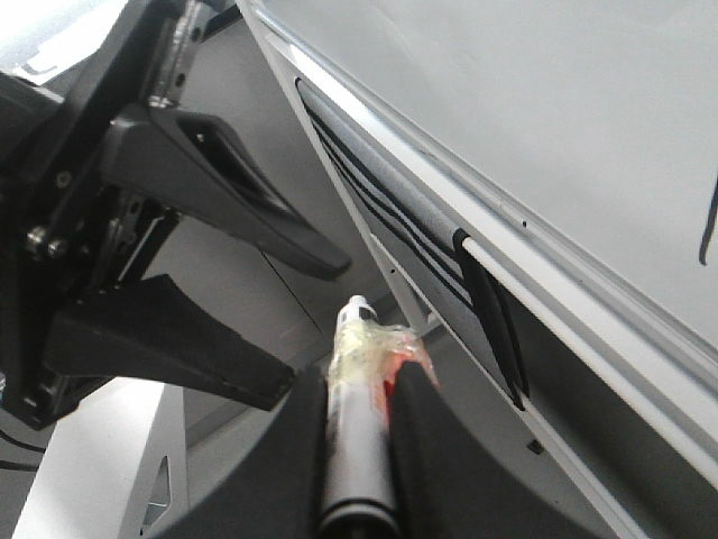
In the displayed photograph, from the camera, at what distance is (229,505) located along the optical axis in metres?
0.067

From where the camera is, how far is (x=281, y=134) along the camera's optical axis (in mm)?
902

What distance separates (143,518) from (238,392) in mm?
332

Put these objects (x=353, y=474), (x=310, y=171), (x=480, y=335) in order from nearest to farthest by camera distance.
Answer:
(x=353, y=474) → (x=480, y=335) → (x=310, y=171)

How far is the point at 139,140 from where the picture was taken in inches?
6.23

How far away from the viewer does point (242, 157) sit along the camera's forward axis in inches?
7.24

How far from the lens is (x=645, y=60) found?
0.490ft

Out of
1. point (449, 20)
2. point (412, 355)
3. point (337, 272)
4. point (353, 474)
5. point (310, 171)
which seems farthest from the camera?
point (310, 171)

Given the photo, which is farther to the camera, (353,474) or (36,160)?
(36,160)

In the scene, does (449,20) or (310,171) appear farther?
(310,171)

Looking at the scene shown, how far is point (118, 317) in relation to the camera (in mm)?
176

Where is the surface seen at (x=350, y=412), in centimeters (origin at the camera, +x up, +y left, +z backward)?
(-2.7, 0.2, -9.5)

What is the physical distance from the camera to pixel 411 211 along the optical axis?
1.711ft

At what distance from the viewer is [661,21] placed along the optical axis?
138 mm

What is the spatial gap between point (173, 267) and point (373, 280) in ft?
1.351

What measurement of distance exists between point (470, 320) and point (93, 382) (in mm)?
414

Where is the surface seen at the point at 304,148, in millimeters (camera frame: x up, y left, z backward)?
(185, 100, -932)

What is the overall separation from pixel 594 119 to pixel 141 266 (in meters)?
0.166

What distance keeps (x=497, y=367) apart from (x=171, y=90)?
1.656 ft

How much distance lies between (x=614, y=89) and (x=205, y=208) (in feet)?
0.415

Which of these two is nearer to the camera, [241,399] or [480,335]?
[241,399]

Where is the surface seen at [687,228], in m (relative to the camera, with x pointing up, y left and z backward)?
(0.009, -0.103, -0.176)

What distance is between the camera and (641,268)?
0.214m
